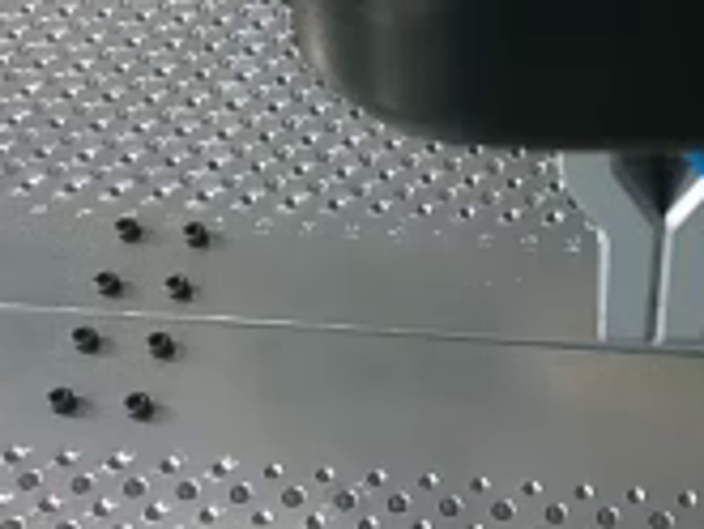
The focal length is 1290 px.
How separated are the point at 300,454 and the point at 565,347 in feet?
0.38

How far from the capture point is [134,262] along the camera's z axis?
1.923 ft

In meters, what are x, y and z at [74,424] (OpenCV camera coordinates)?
(-0.107, 0.063, 0.536)

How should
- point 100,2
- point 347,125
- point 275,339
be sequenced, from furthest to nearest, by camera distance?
point 100,2, point 347,125, point 275,339

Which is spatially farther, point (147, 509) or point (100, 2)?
point (100, 2)

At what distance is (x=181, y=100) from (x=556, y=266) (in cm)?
20.9

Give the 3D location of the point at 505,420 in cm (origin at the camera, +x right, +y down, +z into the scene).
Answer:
(6.1, 6.2, 51.4)

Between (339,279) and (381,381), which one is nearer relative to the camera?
(381,381)

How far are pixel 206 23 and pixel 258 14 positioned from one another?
26 millimetres

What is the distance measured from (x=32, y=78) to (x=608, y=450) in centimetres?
34.7

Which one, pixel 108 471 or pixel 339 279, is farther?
pixel 339 279

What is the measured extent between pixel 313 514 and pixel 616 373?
0.13 m

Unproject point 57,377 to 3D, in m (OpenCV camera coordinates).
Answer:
(-0.117, 0.045, 0.551)

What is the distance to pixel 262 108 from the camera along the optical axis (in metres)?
0.64

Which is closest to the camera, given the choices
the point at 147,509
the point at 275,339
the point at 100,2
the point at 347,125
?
the point at 147,509

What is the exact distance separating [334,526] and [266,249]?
0.14 metres

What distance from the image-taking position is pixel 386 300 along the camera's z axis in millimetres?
558

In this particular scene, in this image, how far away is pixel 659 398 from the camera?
1.679 ft

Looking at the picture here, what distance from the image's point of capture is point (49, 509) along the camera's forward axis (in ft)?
1.70

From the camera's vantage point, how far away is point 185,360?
54.9 centimetres

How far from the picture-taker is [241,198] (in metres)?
0.61

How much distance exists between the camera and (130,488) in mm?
516

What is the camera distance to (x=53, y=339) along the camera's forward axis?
0.56 metres
